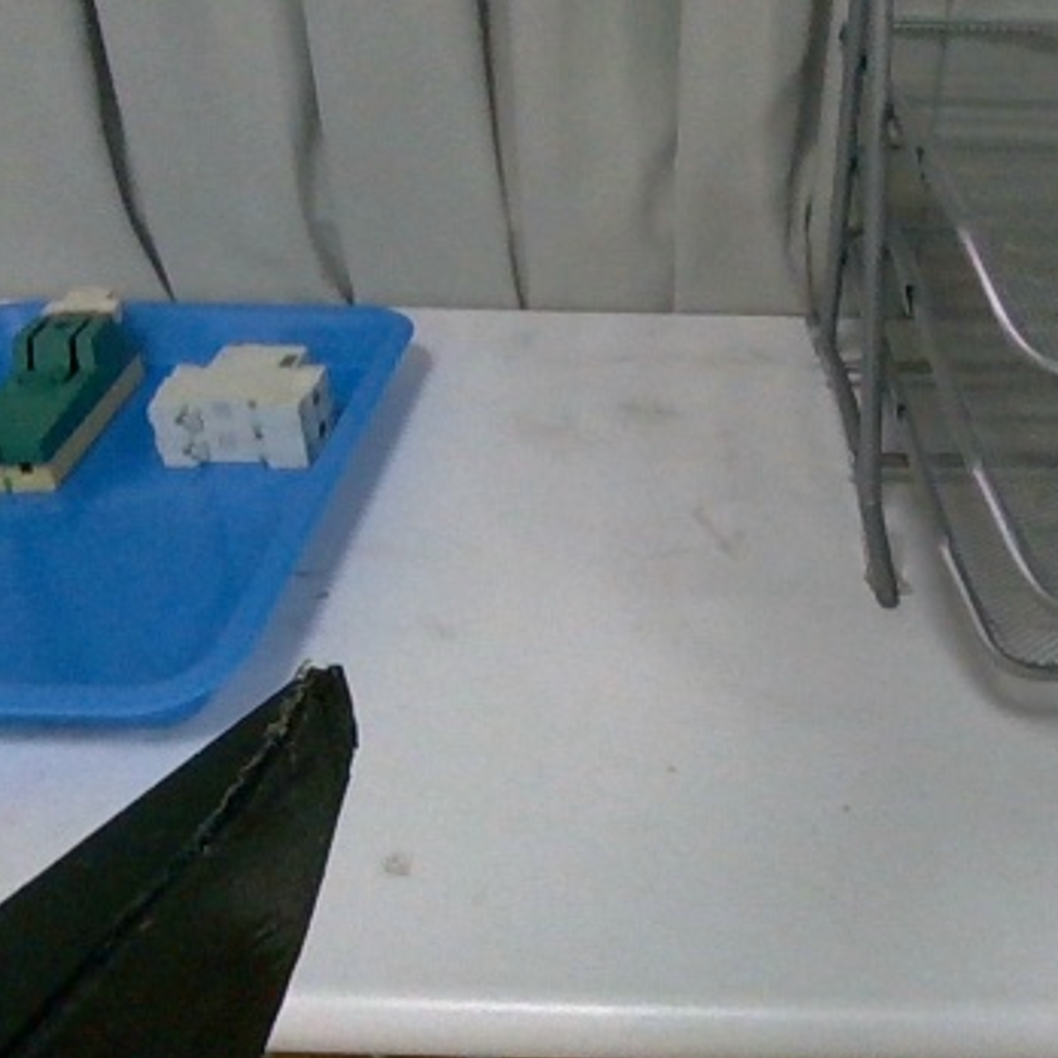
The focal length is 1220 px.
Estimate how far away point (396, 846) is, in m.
0.40
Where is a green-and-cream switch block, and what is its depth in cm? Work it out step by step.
Pixel: (50, 393)
Edges: (10, 374), (96, 437)
Size in the image = sqrt((96 - 10)^2 + (437 - 374)^2) = 107 px
Actual size: about 5.3 cm
Distance = focal length * actual size / size in the image = 1220 * 5.3 / 107 = 60.4 cm
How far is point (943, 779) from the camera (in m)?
0.43
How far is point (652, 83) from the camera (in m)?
0.66
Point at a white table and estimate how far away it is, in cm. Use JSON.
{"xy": [627, 722], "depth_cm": 45.7}
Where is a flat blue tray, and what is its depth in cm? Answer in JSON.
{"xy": [19, 567], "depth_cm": 52.9}
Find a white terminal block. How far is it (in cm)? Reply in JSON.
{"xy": [244, 411], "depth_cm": 56.7}
